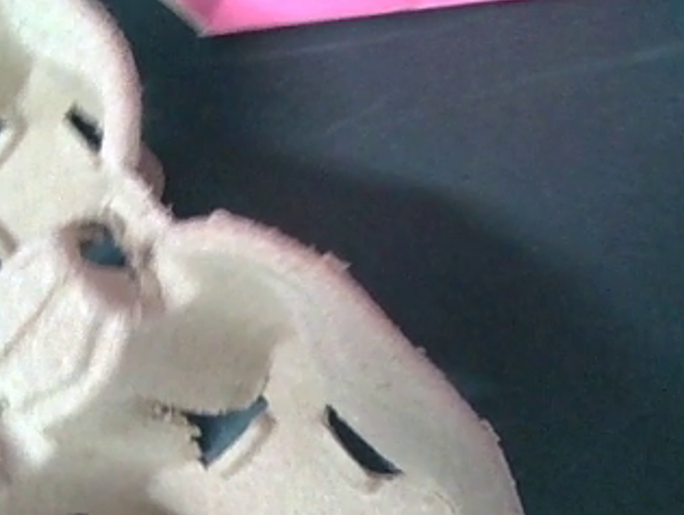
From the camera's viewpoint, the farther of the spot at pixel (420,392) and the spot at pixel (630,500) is the spot at pixel (630,500).
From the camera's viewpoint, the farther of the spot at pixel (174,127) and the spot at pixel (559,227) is the spot at pixel (174,127).
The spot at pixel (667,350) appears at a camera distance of 16.7 centimetres.
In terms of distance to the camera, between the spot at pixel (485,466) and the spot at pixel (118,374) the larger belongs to the spot at pixel (118,374).
